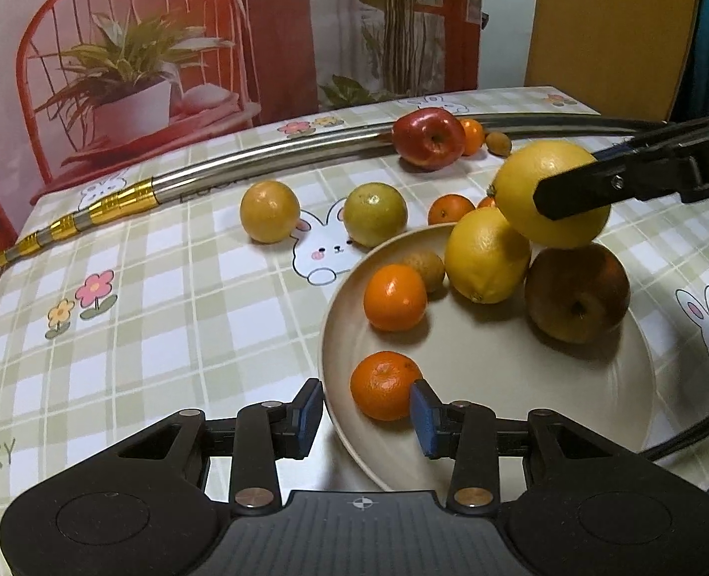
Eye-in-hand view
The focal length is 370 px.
What's the camera depth reading for the dull red apple at pixel (578, 299)? Answer in centimetres. Round it.
approximately 17 centimetres
Order the spot at (298, 186) and the small brown fruit at pixel (426, 272) by distance to the camera: which is closest?
the small brown fruit at pixel (426, 272)
which one closer to camera, the lemon at pixel (486, 257) or the spot at (217, 141)?
the lemon at pixel (486, 257)
Depth of the beige plate at pixel (334, 311) from the viewer? Answer in centimetres. Round it.
approximately 19 centimetres
Distance of the spot at (346, 399) from camera < 22 centimetres? Yes or no?
yes
Which is the more distant of the spot at (258, 303) and the spot at (315, 447)?
the spot at (258, 303)
In this picture, how far from the camera is the spot at (211, 474)? Answer in centimetres. Round it.
approximately 16 centimetres
How far is the spot at (532, 293) from me, looking through this camera? Answer in centimetres. Round it.
approximately 19 centimetres
